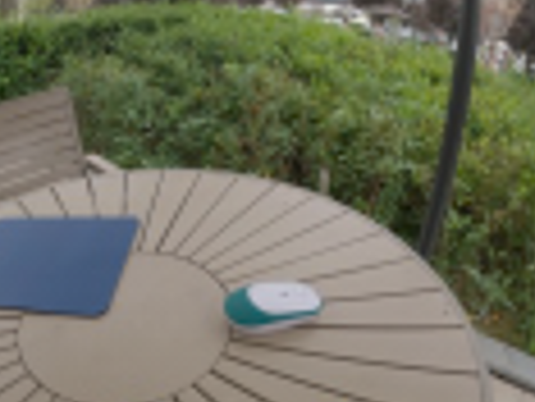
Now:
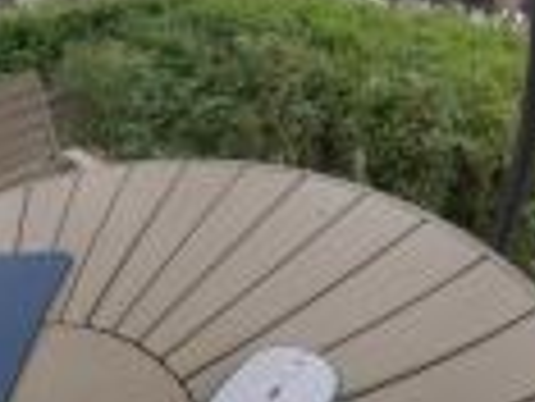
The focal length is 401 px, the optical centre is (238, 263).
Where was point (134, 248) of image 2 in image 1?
[176, 219]
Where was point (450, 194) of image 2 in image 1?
[400, 210]
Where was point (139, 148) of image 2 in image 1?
[131, 157]
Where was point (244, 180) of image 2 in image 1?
[238, 186]
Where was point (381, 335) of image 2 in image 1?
[313, 263]
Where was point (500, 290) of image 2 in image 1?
[387, 249]
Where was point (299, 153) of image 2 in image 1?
[272, 170]
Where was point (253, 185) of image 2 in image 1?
[244, 188]
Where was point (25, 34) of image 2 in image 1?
[27, 41]
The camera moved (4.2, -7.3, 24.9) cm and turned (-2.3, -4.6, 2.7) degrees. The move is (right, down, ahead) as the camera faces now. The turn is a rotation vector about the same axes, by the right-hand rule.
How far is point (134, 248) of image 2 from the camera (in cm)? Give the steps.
Same point in image 1: (176, 219)
Lens distortion: small
Corrected for the turn = (176, 219) rotated by (2.3, 4.6, -2.7) degrees = (206, 205)
Shift in x = 206 - 134 = 72 px
Pixels from centre = 206 - 238 = -32 px
Depth = (focal length × move right - pixels from centre × move ahead) / shift = (401 × 4.2 - (-32) × 24.9) / 72 = (1684.2 - (-796.8)) / 72 = 2481 / 72 = 34.5 cm
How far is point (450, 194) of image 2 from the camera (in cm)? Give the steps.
Same point in image 1: (400, 210)
Lens distortion: too large to triangulate
Depth ≈ 129.2 cm
